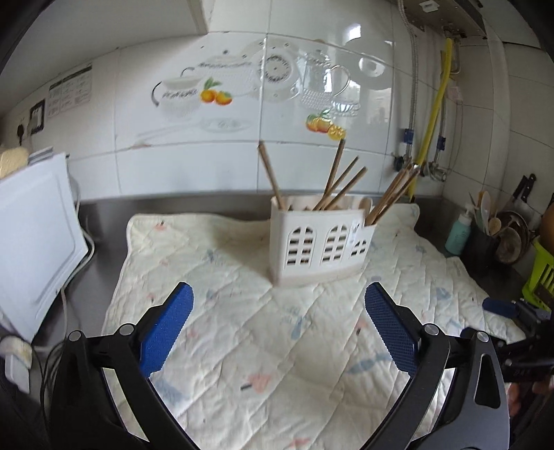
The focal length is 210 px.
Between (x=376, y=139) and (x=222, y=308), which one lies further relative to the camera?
(x=376, y=139)

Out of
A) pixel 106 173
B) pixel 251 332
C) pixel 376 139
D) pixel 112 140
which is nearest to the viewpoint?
pixel 251 332

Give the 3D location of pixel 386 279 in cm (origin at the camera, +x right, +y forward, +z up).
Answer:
(22.0, 38.7, -11.4)

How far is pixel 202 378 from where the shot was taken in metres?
0.193

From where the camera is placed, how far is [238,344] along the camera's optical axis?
24.8 cm

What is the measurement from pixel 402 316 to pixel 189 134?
17.65 inches

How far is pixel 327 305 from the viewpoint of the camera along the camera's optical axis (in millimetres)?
325

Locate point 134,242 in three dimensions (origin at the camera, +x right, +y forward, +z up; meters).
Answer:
(-0.326, 0.401, -0.042)

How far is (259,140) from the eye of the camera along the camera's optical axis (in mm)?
423

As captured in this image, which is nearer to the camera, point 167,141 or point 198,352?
point 198,352

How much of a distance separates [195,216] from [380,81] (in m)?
0.551

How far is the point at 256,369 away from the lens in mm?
216

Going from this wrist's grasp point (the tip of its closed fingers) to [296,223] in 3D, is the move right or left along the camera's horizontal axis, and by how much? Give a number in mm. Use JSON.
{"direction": "right", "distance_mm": 25}

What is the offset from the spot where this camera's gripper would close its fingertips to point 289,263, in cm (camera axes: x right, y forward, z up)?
(1.7, 21.2, -2.9)

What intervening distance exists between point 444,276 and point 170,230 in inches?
25.09

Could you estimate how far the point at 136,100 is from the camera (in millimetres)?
316

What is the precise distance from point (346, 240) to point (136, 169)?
0.455 metres

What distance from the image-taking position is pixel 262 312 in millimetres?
304

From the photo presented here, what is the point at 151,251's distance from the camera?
0.405 metres

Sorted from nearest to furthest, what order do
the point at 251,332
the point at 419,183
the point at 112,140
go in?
1. the point at 251,332
2. the point at 112,140
3. the point at 419,183

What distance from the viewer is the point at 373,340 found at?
0.846ft

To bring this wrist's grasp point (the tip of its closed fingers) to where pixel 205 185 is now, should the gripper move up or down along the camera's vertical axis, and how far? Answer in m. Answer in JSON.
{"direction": "up", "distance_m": 0.118}

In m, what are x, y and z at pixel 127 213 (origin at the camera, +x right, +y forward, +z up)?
(-0.355, 0.407, 0.024)

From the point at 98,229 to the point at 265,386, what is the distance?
52.3cm

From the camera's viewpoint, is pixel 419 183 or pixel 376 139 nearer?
pixel 376 139

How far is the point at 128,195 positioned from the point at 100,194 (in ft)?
0.294

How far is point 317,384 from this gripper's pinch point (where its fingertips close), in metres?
0.179
